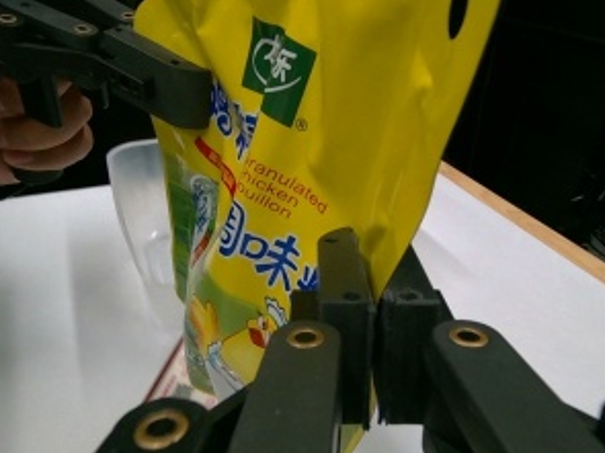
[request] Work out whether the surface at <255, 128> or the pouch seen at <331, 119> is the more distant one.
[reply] surface at <255, 128>
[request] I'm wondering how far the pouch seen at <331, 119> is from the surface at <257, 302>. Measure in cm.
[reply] 9
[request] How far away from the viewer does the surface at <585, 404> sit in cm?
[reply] 29
